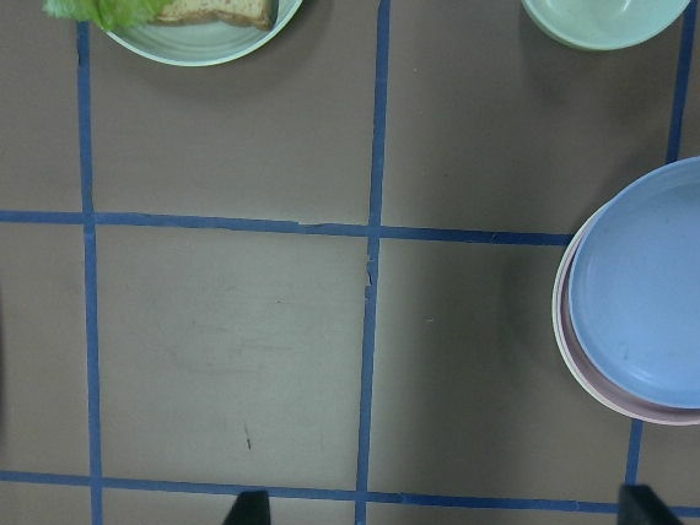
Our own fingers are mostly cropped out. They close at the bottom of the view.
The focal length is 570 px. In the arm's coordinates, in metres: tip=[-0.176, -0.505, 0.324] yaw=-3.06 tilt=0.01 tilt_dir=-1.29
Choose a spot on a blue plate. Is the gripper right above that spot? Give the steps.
Blue plate: pixel (678, 276)
Going straight down, the gripper lands at: (414, 323)
Error right in the picture ≈ 0.223 m
Error up in the picture ≈ 0.037 m
Picture right, in the arm's axes = (cos(yaw), sin(yaw)) = (cos(-3.06), sin(-3.06)) = (-0.997, -0.082)
Picture up, in the arm's axes = (-sin(yaw), cos(yaw)) = (0.082, -0.997)
Move = error right · picture right + error up · picture up = 0.223 · (-0.997, -0.082) + 0.037 · (0.082, -0.997) = (-0.219, -0.055) m
Target = tip + move = (-0.176, -0.505) + (-0.219, -0.055) = (-0.395, -0.560) m
Distance to move = √((-0.219)² + (-0.055)²) = 0.226 m
Lined up (within 0.02 m)? 0.226 ≥ 0.02, so no
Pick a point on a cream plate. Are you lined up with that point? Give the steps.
Cream plate: pixel (209, 43)
Going straight down, the gripper lands at: (414, 323)
Error right in the picture ≈ -0.159 m
Error up in the picture ≈ 0.229 m
Picture right, in the arm's axes = (cos(yaw), sin(yaw)) = (cos(-3.06), sin(-3.06)) = (-0.997, -0.082)
Picture up, in the arm's axes = (-sin(yaw), cos(yaw)) = (0.082, -0.997)
Move = error right · picture right + error up · picture up = -0.159 · (-0.997, -0.082) + 0.229 · (0.082, -0.997) = (0.177, -0.215) m
Target = tip + move = (-0.176, -0.505) + (0.177, -0.215) = (0.001, -0.720) m
Distance to move = √(0.177² + (-0.215)²) = 0.278 m
Lined up (within 0.02 m)? 0.278 ≥ 0.02, so no
